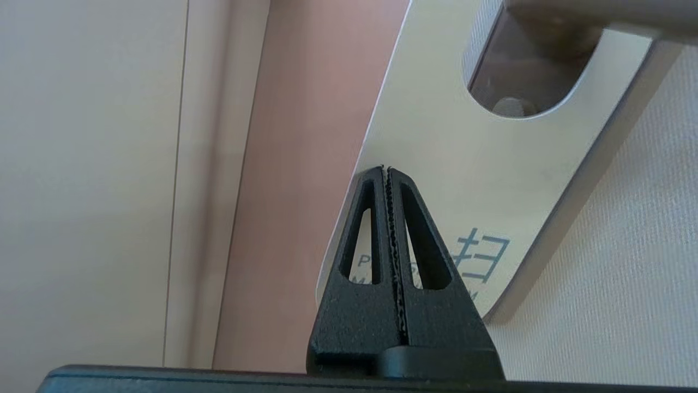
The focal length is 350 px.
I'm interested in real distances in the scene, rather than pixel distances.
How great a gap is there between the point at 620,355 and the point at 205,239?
1.707ft

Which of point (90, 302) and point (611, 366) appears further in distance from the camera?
point (90, 302)

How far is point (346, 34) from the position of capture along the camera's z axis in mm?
332

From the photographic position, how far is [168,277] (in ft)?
1.599

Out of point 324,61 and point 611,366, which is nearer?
point 611,366

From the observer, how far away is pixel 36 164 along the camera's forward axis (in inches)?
13.23

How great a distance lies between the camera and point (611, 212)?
148 millimetres

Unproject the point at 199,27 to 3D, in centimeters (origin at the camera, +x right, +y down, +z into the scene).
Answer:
(-16.6, -18.6, 38.1)

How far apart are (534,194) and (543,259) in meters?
0.042

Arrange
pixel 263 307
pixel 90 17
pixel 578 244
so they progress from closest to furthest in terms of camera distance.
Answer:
pixel 578 244
pixel 90 17
pixel 263 307

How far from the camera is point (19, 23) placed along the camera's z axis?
28.8 centimetres

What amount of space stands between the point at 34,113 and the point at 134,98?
0.270 feet

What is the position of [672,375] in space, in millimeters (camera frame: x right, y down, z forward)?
(124, 68, 135)

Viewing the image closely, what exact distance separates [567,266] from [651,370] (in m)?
0.048

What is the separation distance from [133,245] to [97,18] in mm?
254

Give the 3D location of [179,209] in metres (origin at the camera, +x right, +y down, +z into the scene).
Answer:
(-0.223, 0.015, 0.452)

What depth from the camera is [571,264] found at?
0.163 meters

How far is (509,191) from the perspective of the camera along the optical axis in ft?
0.487

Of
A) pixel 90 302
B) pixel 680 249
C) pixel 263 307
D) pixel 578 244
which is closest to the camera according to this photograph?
pixel 680 249

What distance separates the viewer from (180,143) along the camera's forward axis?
41.5cm

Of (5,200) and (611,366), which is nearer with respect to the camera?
(611,366)

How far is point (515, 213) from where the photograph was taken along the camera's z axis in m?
0.153

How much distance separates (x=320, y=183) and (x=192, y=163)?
180 mm
